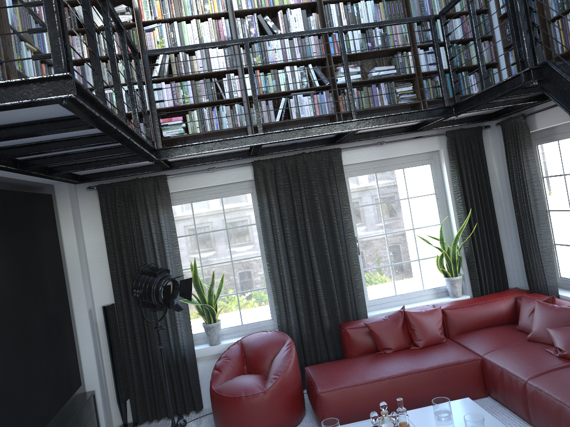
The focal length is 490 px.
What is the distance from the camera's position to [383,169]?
212 inches

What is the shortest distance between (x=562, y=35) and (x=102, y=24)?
13.2 ft

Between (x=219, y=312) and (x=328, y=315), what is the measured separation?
3.67 ft

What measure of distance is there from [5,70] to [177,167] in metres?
2.16

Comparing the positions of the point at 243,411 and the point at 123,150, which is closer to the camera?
the point at 123,150

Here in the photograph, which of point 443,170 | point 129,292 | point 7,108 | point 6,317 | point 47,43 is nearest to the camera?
point 7,108

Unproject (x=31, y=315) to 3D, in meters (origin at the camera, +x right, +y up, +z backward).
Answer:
(-1.89, -0.91, -3.68)

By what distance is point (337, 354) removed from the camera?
506 cm

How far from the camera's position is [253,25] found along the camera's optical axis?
16.1ft

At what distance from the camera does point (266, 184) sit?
501 cm

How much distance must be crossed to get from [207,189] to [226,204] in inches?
10.0

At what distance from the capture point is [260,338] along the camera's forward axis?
4684 millimetres

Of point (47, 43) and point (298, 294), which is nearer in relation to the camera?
point (47, 43)

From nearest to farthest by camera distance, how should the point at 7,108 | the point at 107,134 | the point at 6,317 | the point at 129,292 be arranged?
the point at 7,108
the point at 107,134
the point at 6,317
the point at 129,292

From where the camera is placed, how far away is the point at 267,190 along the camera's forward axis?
501 cm

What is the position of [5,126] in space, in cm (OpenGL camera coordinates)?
(-137, 33, -242)

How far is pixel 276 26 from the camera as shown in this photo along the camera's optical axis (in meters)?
5.19

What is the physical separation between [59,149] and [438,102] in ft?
12.5

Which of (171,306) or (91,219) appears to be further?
(91,219)

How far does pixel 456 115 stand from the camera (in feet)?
14.4

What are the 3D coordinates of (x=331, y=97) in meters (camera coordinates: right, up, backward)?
(0.47, 0.97, -4.95)

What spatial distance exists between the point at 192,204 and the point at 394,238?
2211mm

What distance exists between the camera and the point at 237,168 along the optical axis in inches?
200
